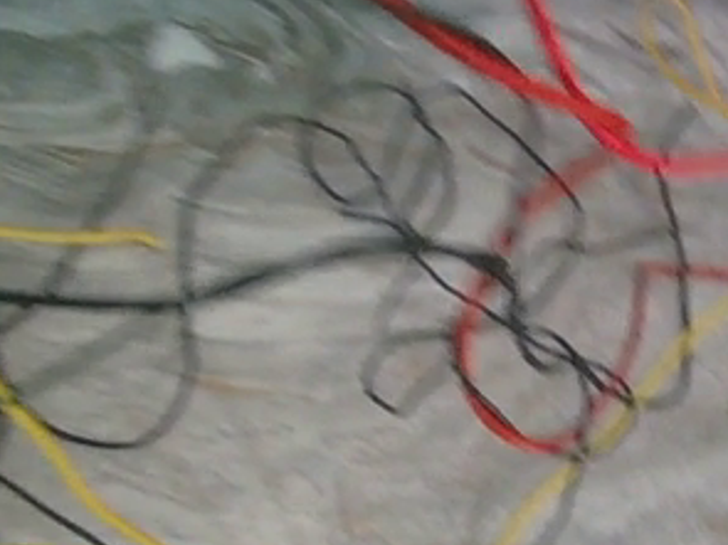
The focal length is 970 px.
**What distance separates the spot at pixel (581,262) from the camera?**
about 35.3 centimeters

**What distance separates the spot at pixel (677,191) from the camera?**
about 38.4 centimeters

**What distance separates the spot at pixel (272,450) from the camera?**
about 28.7 centimeters

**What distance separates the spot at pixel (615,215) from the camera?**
about 36.7 centimeters

